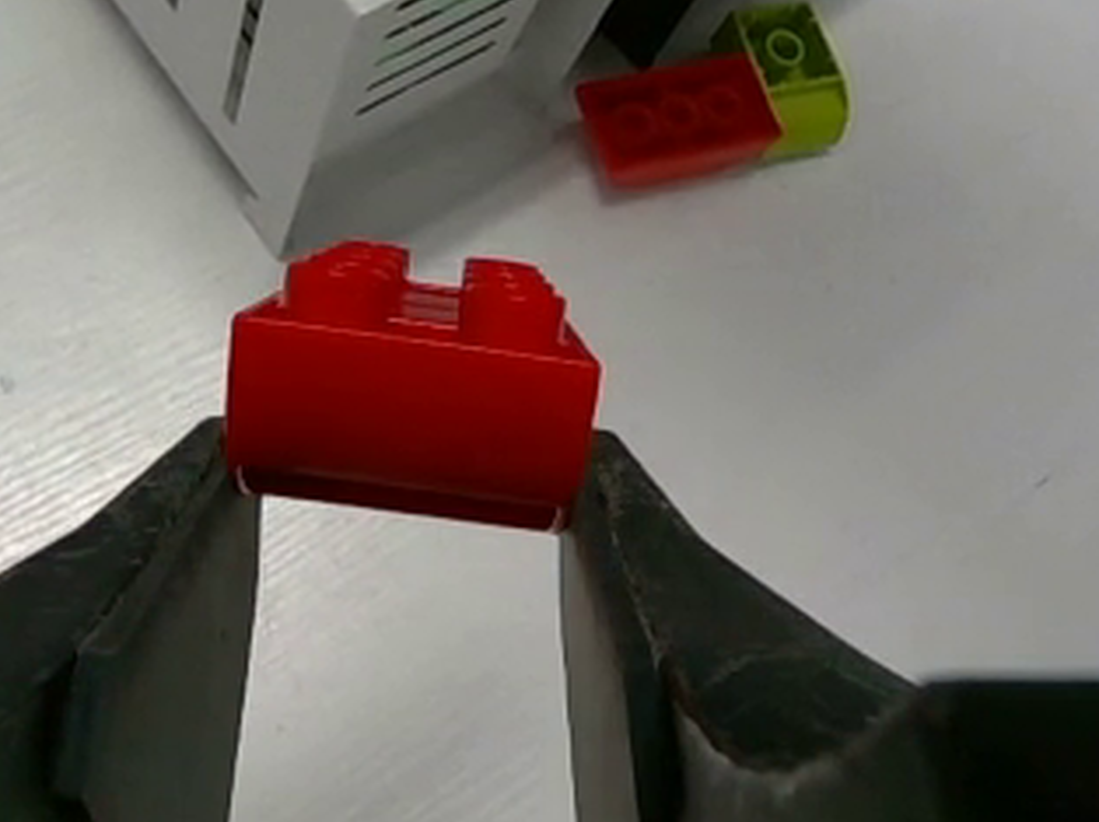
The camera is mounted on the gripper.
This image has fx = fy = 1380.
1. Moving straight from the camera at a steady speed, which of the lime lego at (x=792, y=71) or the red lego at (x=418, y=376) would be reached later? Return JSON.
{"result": "the lime lego"}
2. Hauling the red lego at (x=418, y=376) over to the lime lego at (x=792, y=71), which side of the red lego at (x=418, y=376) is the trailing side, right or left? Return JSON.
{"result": "left"}
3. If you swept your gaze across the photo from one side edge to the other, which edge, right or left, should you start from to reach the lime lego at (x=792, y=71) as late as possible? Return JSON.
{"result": "left"}
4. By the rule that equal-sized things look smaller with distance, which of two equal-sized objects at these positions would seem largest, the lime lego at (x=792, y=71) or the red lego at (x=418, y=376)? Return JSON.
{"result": "the red lego"}
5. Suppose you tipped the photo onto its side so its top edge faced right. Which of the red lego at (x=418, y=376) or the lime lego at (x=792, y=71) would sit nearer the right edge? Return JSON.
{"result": "the lime lego"}
